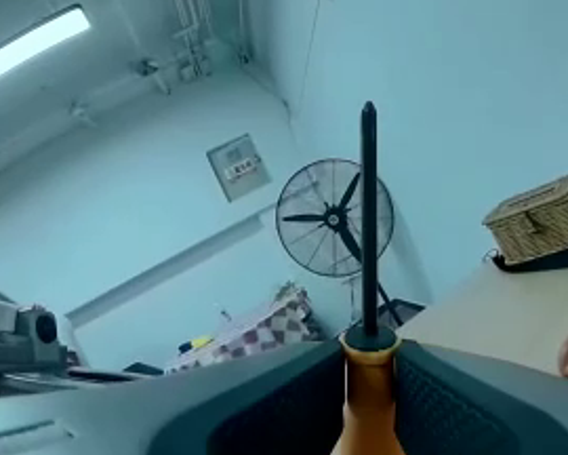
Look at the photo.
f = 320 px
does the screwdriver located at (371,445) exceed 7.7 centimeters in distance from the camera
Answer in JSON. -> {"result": true}
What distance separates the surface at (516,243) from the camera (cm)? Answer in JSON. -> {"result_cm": 45}
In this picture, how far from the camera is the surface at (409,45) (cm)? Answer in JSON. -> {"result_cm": 104}
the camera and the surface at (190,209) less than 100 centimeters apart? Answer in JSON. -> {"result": false}
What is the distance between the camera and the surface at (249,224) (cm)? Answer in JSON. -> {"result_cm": 313}
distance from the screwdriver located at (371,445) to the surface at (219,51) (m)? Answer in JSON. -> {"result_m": 3.46}
